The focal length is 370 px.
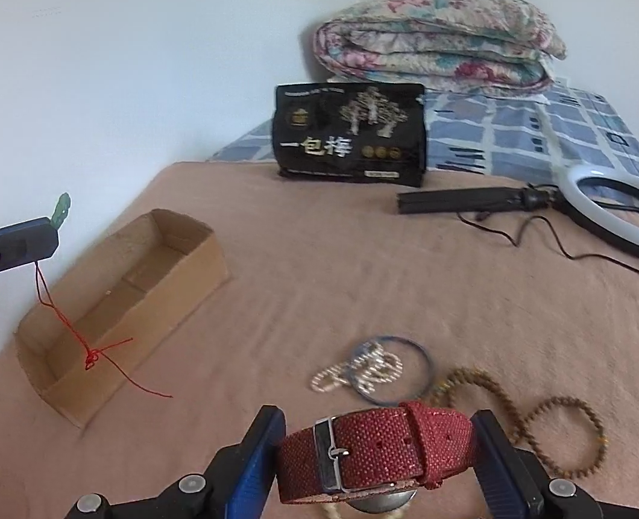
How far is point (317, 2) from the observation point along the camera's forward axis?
1.08 m

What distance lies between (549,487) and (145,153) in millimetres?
802

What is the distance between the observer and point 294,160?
1.876 feet

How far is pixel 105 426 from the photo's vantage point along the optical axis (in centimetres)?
29.6

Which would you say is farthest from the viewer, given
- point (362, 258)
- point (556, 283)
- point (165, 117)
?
point (165, 117)

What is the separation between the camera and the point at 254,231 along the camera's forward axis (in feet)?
1.64

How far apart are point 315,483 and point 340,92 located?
52.7 centimetres

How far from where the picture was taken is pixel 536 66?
826 millimetres

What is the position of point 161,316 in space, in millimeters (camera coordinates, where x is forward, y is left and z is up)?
(356, 165, -53)

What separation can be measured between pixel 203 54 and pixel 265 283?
0.66 metres

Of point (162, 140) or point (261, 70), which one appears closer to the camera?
point (162, 140)

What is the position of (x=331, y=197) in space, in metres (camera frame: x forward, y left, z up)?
(0.534, -0.017, 0.090)

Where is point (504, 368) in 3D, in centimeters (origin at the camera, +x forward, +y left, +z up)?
(26.9, -15.2, -8.8)

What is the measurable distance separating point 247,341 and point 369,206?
25.3cm

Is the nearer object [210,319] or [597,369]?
[597,369]

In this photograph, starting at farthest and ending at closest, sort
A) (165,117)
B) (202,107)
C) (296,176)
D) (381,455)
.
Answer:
(202,107), (165,117), (296,176), (381,455)

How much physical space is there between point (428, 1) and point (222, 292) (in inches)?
39.13

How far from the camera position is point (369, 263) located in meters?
0.40

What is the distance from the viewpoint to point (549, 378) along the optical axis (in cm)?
25.1

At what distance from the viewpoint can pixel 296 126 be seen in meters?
0.55

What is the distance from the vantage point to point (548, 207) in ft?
1.45

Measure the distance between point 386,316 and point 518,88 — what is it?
3.097 feet

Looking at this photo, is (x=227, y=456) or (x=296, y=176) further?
(x=296, y=176)
